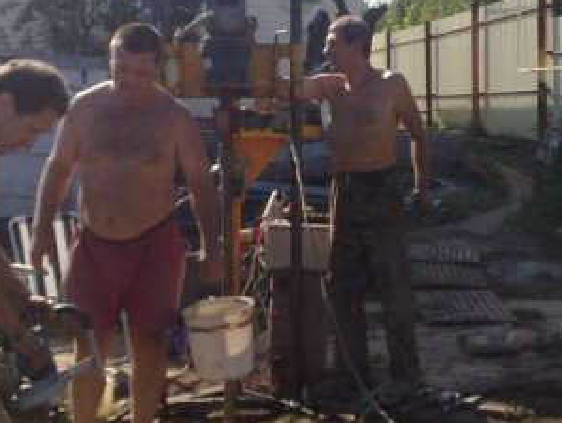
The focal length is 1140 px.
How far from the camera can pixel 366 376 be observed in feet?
19.5

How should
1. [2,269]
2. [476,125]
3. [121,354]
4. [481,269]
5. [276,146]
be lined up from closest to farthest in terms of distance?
[2,269] → [276,146] → [121,354] → [481,269] → [476,125]

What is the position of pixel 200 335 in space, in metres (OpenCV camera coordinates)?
(-0.34, 0.52, 4.89)

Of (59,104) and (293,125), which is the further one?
(293,125)

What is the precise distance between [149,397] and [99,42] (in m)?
9.44

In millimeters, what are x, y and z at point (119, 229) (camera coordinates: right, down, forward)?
(-669, 74, 4761)

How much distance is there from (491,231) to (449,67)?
10436mm

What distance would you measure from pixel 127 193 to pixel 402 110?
1.73 metres

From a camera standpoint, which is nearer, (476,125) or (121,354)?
(121,354)

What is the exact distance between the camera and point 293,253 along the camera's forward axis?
18.8 ft

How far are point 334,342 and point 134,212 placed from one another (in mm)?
1926

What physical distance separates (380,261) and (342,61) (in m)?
1.03

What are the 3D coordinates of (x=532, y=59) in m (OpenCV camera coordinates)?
(3.82, -2.31, 17.29)

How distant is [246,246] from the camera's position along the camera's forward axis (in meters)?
6.72

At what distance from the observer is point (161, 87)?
204 inches

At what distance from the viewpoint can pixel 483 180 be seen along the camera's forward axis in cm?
1493

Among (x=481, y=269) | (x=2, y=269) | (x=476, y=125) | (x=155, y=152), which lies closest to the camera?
(x=2, y=269)

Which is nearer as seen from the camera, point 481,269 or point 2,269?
point 2,269

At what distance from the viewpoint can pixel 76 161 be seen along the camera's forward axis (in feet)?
15.9

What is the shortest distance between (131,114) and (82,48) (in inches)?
364

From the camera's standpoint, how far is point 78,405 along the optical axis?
4.71 metres

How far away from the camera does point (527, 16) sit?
17454 millimetres

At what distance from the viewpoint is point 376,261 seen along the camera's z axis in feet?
19.2
